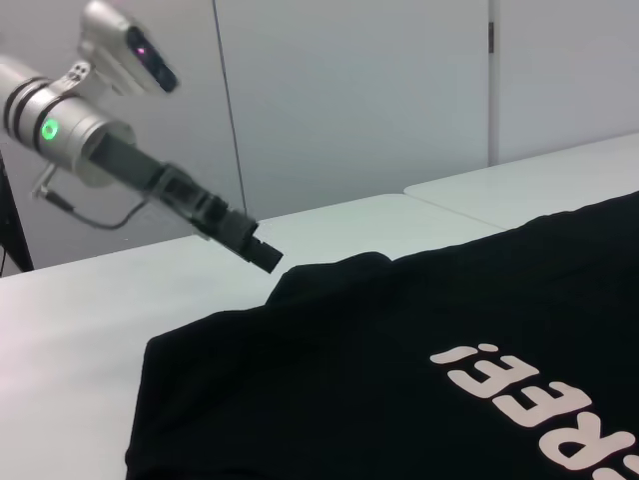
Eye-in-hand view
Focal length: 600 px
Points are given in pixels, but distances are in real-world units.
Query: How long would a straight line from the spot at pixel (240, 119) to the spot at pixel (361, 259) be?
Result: 30.0 centimeters
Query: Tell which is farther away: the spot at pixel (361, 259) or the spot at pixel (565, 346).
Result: The spot at pixel (361, 259)
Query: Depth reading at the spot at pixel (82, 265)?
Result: 70.4 centimeters
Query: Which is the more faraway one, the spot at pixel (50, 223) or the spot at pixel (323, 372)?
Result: The spot at pixel (50, 223)
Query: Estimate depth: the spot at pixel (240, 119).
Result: 79.3 centimeters
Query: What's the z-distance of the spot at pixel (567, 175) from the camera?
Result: 86.4 centimeters
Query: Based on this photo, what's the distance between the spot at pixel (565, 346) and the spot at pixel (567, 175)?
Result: 50.3 centimeters
